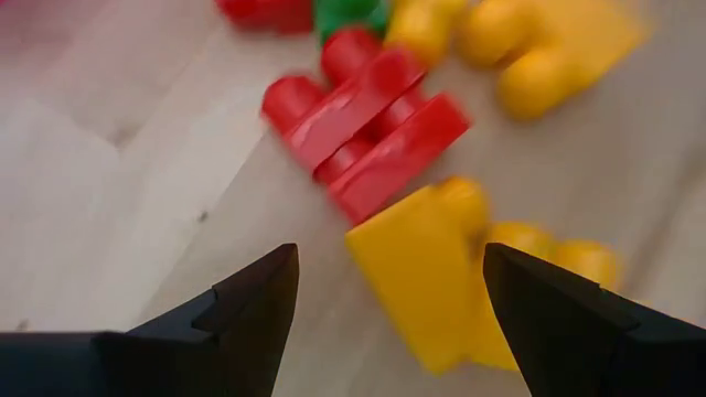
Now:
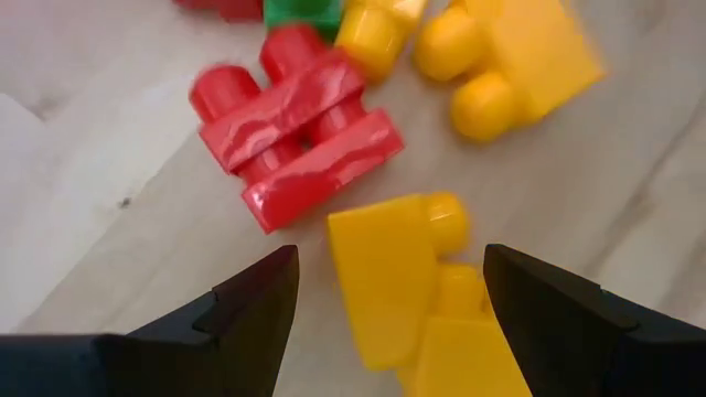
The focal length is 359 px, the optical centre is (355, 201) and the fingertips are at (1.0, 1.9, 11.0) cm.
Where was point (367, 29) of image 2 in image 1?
[418, 19]
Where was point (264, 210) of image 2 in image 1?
[344, 206]
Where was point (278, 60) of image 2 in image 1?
[337, 63]
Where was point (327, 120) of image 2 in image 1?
[391, 113]
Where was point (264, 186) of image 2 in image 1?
[342, 183]
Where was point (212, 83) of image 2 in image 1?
[279, 94]
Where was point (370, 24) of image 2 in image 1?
[420, 15]
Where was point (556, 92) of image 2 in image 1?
[604, 55]
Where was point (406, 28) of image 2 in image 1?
[451, 15]
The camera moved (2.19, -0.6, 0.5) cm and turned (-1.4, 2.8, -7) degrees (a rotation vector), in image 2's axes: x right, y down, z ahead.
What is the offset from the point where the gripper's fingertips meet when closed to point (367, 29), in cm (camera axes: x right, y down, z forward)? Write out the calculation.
Same point in image 1: (418, 19)
Lens distortion: small
Corrected for the turn = (418, 19) rotated by (1.4, -2.8, 7) degrees = (423, 18)
Shift in x = 423 − 367 = 56 px
Pixels from centre = 423 − 355 = 68 px
Depth = (focal length × move right − pixels from centre × move ahead) ÷ shift = (359 × 2.19 − 68 × 0.5) ÷ 56 = (786.21 − 34) ÷ 56 = 752.21 ÷ 56 = 13.4 cm
Right of the camera = (x − centre x) × depth ÷ focal length = (367 − 355) × 13.4 ÷ 359 = 0.4 cm
Down from the camera = (y − centre y) × depth ÷ focal length = (29 − 201) × 13.4 ÷ 359 = -6.4 cm
From the fingertips = (right, down, depth) − fingertips = (0.4, -6.4, 13.4) − (1.0, 1.9, 11.0) = (-0.6, -8.3, 2.4) cm
Between the fingers? no
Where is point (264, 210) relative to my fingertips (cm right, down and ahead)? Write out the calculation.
Same point in image 1: (344, 206)
Lens distortion: small
Corrected for the turn = (344, 206) rotated by (1.4, -2.8, 7) degrees = (326, 195)
Shift in x = 326 − 264 = 62 px
Pixels from centre = 326 − 355 = -29 px
Depth = (focal length × move right − pixels from centre × move ahead) ÷ shift = (359 × 2.19 − (-29) × 0.5) ÷ 62 = (786.21 − (-14.5)) ÷ 62 = 800.71 ÷ 62 = 12.9 cm
Right of the camera = (x − centre x) × depth ÷ focal length = (264 − 355) × 12.9 ÷ 359 = -3.3 cm
Down from the camera = (y − centre y) × depth ÷ focal length = (210 − 201) × 12.9 ÷ 359 = 0.3 cm
From the fingertips = (right, down, depth) − fingertips = (-3.3, 0.3, 12.9) − (1.0, 1.9, 11.0) = (-4.3, -1.6, 1.9) cm
Between the fingers? no
